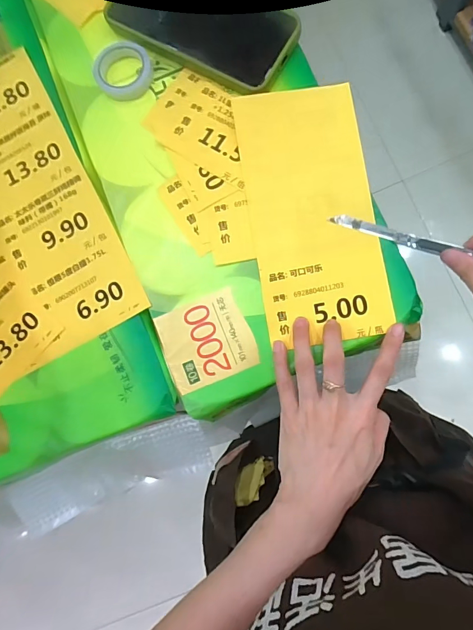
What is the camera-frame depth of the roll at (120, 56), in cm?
35.3
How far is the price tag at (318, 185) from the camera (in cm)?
32.6
